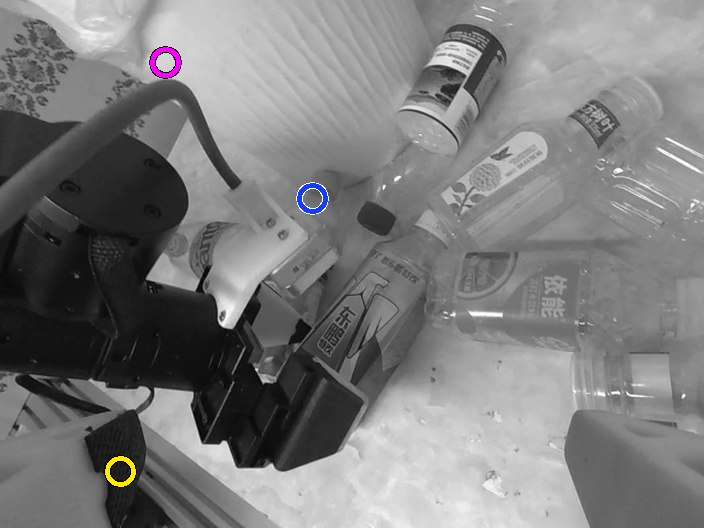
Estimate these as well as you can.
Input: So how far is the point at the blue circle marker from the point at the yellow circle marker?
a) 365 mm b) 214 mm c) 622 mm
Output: a
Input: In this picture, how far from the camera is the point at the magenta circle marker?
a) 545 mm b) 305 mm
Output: b
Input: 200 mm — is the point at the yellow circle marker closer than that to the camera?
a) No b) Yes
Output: b
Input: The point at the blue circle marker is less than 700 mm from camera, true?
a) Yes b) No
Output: a
